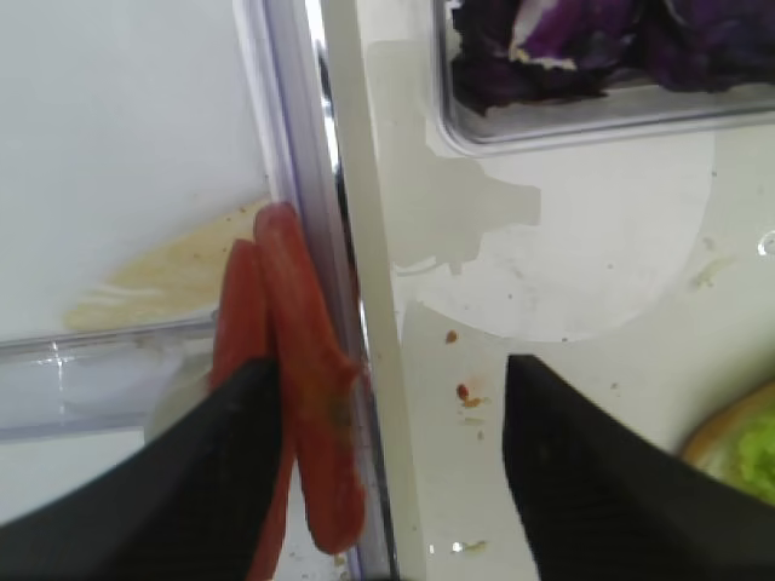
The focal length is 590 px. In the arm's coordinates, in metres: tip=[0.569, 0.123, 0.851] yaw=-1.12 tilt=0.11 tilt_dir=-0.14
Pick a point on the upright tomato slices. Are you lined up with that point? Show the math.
Upright tomato slices: pixel (309, 400)
Where the gripper would land: (377, 294)
Gap right in the picture: about -0.018 m
Gap up in the picture: about -0.010 m
Picture right, in the arm's axes = (cos(yaw), sin(yaw)) = (cos(-1.12), sin(-1.12)) = (0.436, -0.900)
Picture up, in the arm's axes = (-sin(yaw), cos(yaw)) = (0.900, 0.436)
Move = gap right * picture right + gap up * picture up = -0.018 * (0.436, -0.900) + (-0.010) * (0.900, 0.436) = (-0.017, 0.012) m
New position = tip + move = (0.569, 0.123) + (-0.017, 0.012) = (0.552, 0.135) m
Length of the move = sqrt((-0.017)^2 + 0.012^2) = 0.021 m
Lined up (within 0.02 m)? 0.021 >= 0.02, so no
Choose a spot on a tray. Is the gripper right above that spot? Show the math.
Tray: pixel (545, 277)
Where the gripper would land: (377, 294)
Gap right in the picture: about 0.052 m
Gap up in the picture: about 0.005 m
Picture right, in the arm's axes = (cos(yaw), sin(yaw)) = (cos(-1.12), sin(-1.12)) = (0.436, -0.900)
Picture up, in the arm's axes = (-sin(yaw), cos(yaw)) = (0.900, 0.436)
Move = gap right * picture right + gap up * picture up = 0.052 * (0.436, -0.900) + 0.005 * (0.900, 0.436) = (0.027, -0.045) m
New position = tip + move = (0.569, 0.123) + (0.027, -0.045) = (0.596, 0.078) m
Length of the move = sqrt(0.027^2 + (-0.045)^2) = 0.052 m
Lined up (within 0.02 m)? 0.052 >= 0.02, so no
